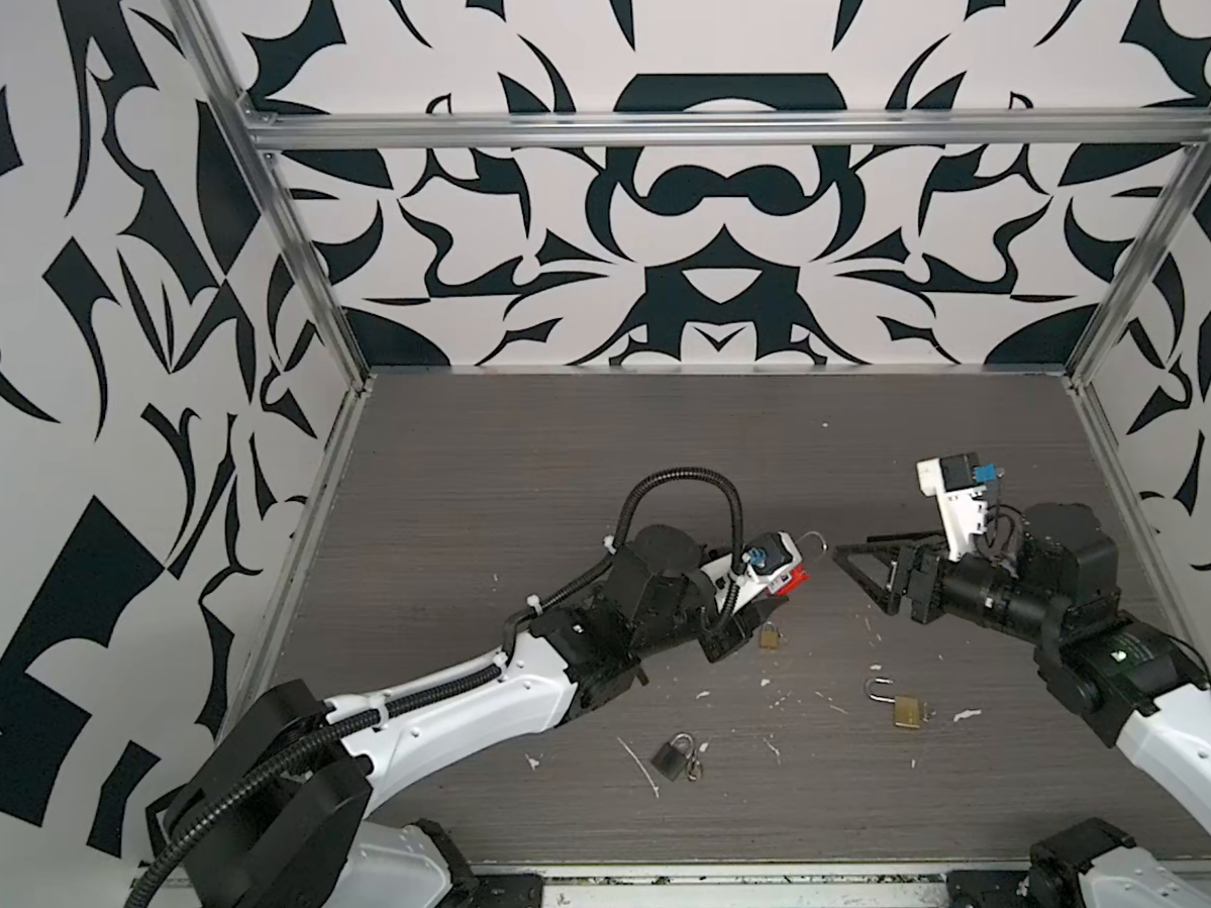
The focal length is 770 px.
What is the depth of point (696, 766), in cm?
85.1
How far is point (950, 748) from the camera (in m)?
0.874
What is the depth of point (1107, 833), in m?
0.681
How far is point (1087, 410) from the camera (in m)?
1.268
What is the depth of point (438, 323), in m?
1.212
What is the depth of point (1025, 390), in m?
1.261
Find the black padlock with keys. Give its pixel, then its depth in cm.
(678, 759), 85.0 cm
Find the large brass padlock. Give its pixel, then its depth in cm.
(907, 710), 88.2 cm
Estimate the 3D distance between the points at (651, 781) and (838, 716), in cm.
22.9
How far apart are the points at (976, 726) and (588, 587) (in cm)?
51.7
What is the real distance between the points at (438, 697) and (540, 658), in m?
0.097
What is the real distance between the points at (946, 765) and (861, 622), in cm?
18.9
